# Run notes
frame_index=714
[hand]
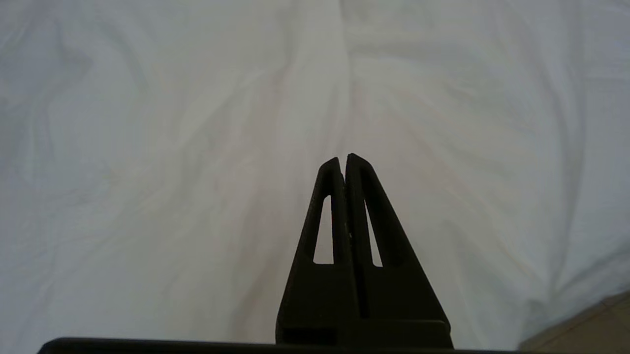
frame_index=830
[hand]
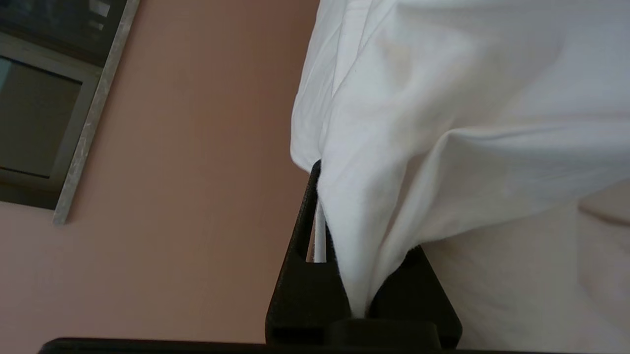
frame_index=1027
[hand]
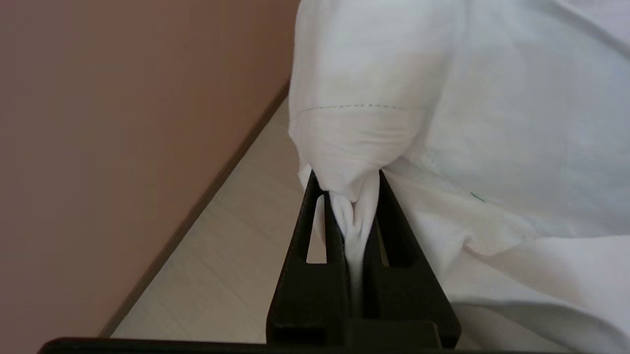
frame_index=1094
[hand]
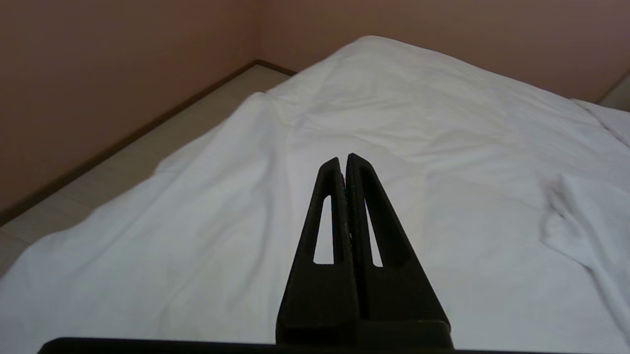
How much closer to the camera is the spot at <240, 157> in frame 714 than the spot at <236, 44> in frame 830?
126.9 cm.
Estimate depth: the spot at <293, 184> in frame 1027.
115.6 cm.
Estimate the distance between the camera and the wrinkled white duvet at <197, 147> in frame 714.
29.3 cm.
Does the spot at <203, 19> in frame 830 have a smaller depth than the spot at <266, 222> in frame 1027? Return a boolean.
False
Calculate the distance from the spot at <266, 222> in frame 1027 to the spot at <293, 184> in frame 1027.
16.6 cm.
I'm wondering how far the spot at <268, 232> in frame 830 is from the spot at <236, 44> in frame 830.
92.4 cm.
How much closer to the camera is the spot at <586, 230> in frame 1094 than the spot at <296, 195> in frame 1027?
52.6 cm.
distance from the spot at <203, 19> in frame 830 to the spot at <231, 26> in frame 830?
12.8 cm.
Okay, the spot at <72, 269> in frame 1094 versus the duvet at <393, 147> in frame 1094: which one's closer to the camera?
The spot at <72, 269> in frame 1094.
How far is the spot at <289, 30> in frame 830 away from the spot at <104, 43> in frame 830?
87.3 cm.
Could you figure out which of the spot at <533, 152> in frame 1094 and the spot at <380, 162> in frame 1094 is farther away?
The spot at <533, 152> in frame 1094.
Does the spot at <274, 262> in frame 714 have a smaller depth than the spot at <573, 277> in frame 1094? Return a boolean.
True
